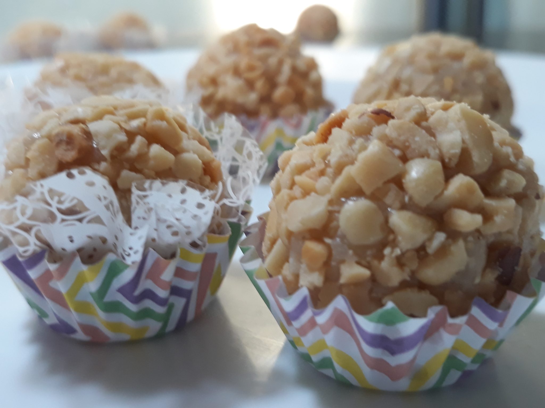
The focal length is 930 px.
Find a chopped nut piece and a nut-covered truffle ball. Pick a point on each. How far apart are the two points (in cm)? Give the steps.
Chopped nut piece: pixel (473, 140), depth ≈ 11.8 cm
Nut-covered truffle ball: pixel (440, 75), depth ≈ 18.2 cm
Gap across the image ≈ 1.9 cm
Depth gap = 18.2 - 11.8 = 6.4 cm
Distance = sqrt(gap across the image^2 + depth gap^2) = sqrt(1.9^2 + 6.4^2) = 6.7 cm
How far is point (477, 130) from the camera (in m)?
0.119
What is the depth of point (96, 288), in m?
0.132
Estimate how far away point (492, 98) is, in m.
0.186
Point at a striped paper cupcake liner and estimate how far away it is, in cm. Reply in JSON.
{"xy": [281, 132], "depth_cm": 20.4}
